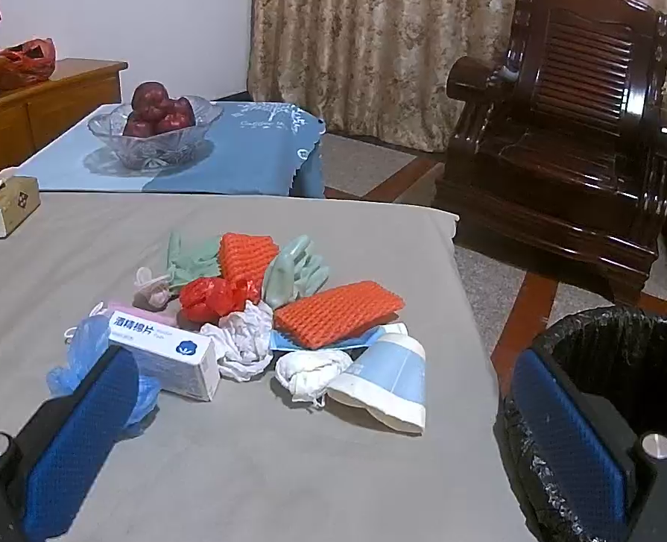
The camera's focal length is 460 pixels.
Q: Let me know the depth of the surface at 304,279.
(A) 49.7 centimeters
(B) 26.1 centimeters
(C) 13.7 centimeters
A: A
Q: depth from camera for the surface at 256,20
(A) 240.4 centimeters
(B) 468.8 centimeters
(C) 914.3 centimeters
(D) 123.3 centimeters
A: A
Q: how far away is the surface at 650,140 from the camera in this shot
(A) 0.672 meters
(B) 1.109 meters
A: B
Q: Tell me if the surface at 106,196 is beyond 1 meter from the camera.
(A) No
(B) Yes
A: A
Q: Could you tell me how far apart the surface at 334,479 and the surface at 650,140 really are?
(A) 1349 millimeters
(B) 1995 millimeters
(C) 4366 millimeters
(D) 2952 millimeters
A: A
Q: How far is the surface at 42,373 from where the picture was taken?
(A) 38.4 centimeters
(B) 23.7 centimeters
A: A
